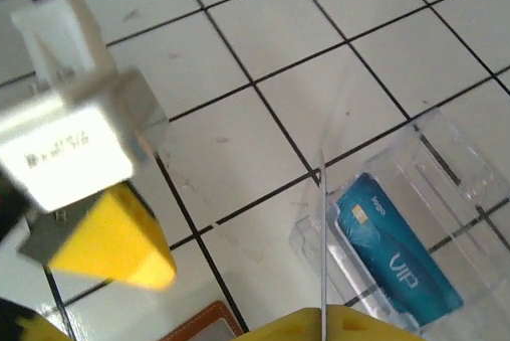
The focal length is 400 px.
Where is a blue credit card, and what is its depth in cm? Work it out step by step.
Location: (401, 266)
Edge pixels: (346, 190), (438, 317)
Size in pixels = √((438 - 346)² + (317 - 190)²) = 157 px
Real size ≈ 9.1 cm
Depth = focal length × real size / size in pixels = 400 × 9.1 / 157 = 23.2 cm
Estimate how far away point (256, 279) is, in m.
0.28
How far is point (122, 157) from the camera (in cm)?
12.3
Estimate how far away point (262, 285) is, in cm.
28.0
